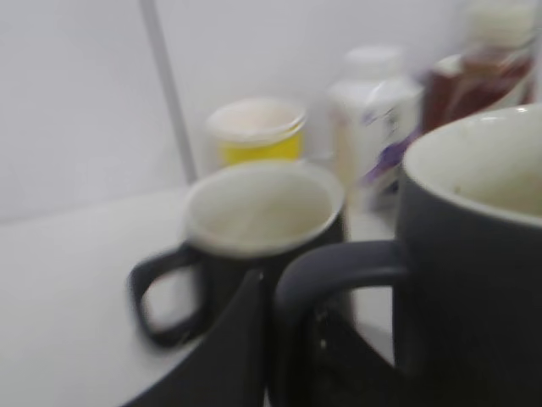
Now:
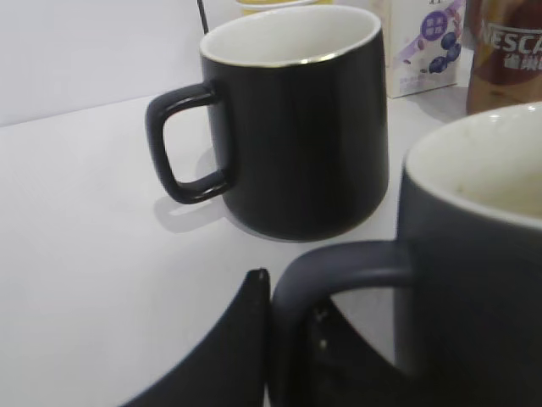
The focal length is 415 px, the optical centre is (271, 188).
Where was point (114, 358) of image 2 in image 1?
out of view
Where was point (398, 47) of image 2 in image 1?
[360, 173]
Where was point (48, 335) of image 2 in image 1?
out of view
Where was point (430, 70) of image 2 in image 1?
[390, 190]
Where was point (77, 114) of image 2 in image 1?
[58, 213]
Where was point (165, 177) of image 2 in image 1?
[145, 329]
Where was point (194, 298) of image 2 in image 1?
out of view
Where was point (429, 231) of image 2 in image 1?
on the gripper
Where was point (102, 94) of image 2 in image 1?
[84, 194]
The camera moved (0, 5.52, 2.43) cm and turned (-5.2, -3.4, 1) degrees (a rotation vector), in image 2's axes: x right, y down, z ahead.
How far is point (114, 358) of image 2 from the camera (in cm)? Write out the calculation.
Same point in image 1: out of view, so can't triangulate
Depth by eye: about 16.0 cm
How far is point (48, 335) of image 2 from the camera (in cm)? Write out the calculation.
Same point in image 1: out of view, so can't triangulate
Depth by eye: about 17.3 cm
